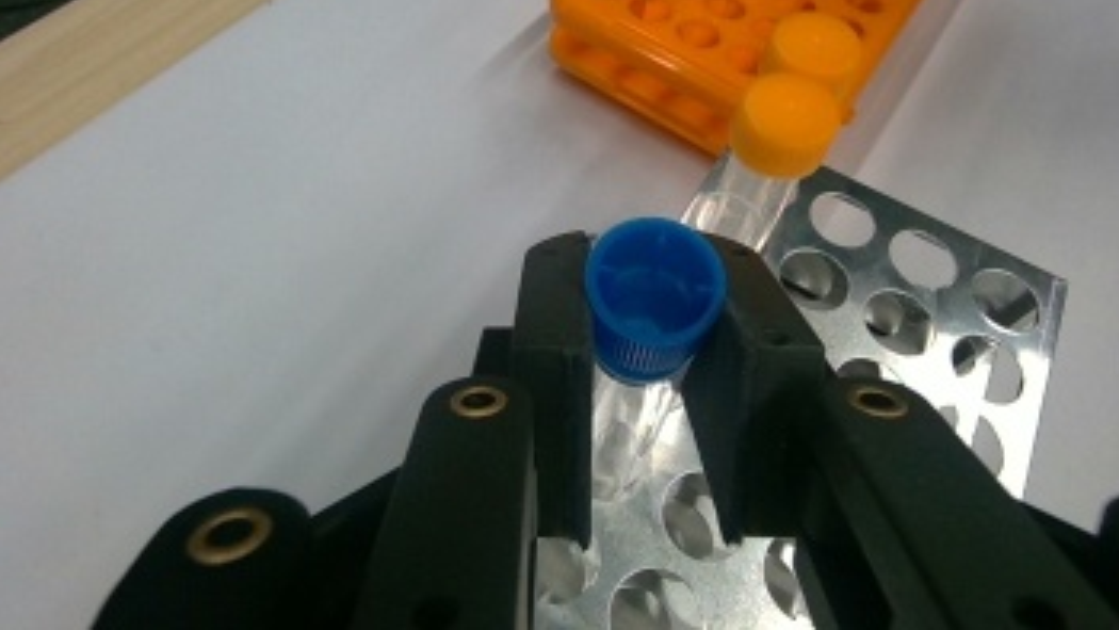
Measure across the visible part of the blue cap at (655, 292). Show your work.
Actual size ≈ 2.1 cm
Edges: (655, 219), (655, 378)
Size in pixels = 378 - 219 = 159 px
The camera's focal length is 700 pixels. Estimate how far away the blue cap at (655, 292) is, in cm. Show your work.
Depth = focal length * actual size / size in pixels = 700 * 2.1 / 159 = 9.2 cm
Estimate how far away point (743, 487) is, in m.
0.080
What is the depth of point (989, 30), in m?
0.366
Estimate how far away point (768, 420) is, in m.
0.078
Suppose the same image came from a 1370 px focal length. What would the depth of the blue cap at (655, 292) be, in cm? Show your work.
Depth = focal length * actual size / size in pixels = 1370 * 2.1 / 159 = 18.1 cm
